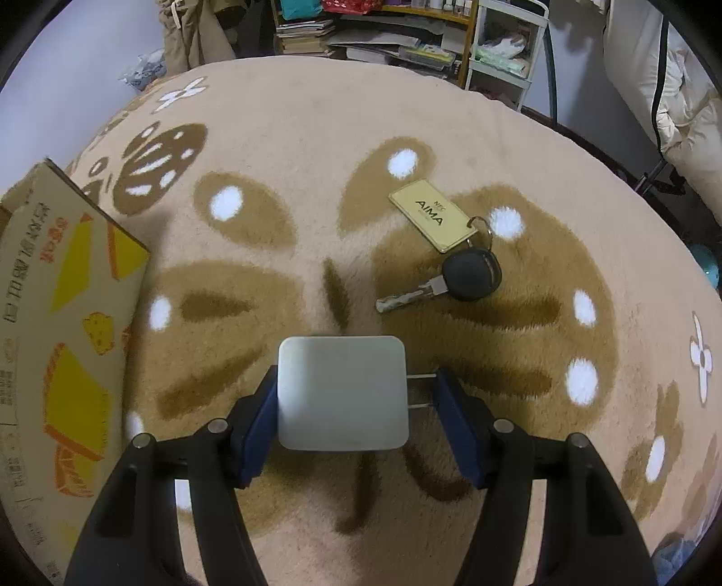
the spot at pixel 464,356 further from lens than the spot at pixel 383,383
=> yep
Depth-wise, which is further back, the spot at pixel 343,362 or the spot at pixel 562,194?
=> the spot at pixel 562,194
Checking: how far is the rug located at 293,180 from my camera right now?
=> 0.166 m
